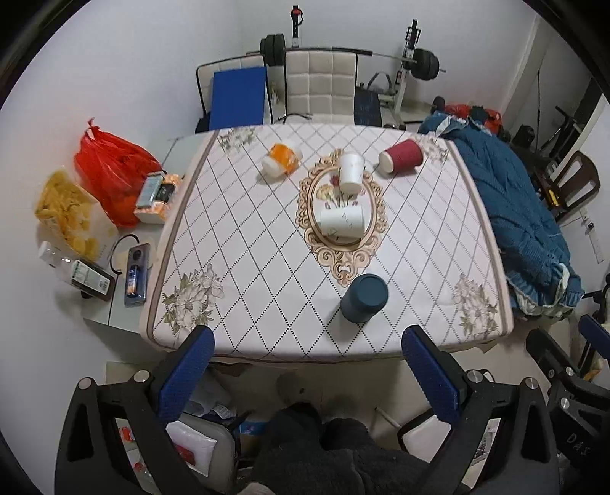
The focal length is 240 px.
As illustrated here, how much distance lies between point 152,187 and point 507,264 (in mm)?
1572

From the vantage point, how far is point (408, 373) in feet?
3.34

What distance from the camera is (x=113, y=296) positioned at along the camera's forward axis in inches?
17.91

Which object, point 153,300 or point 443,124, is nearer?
point 153,300

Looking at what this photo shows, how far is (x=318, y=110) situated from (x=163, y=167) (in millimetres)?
973

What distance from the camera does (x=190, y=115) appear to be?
38.92 inches

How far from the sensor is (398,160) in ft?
1.79

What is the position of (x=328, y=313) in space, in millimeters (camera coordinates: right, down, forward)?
(41, 106, 441)

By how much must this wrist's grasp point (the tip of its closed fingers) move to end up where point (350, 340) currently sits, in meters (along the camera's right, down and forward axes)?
(0.083, 0.120, 0.288)

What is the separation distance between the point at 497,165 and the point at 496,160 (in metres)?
0.05

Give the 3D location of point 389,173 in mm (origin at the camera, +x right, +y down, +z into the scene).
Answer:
(231, -237, 595)

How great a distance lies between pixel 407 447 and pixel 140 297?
89.3cm

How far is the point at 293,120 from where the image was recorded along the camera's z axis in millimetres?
1180

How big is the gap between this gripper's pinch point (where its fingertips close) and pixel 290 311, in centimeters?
32.3

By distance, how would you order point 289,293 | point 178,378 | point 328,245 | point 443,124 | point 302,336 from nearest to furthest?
point 178,378 → point 302,336 → point 289,293 → point 328,245 → point 443,124

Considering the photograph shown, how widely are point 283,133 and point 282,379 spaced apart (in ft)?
3.40

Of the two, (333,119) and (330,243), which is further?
(333,119)

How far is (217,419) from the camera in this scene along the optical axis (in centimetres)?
81.8

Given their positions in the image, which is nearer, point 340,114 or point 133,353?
point 133,353

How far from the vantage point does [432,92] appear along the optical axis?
1.82 meters

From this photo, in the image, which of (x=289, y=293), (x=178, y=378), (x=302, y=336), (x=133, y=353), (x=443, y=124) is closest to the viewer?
(x=178, y=378)

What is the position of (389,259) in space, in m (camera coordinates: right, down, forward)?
(0.180, 0.001, 0.488)

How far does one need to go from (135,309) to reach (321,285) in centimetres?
44.7

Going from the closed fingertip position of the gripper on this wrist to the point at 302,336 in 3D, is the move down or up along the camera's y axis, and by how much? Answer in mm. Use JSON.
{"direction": "down", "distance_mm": 111}

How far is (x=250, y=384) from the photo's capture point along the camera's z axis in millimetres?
1001

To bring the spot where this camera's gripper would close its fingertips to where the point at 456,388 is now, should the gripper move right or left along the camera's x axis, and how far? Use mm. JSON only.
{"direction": "right", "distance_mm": 54}

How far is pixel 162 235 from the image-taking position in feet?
1.70
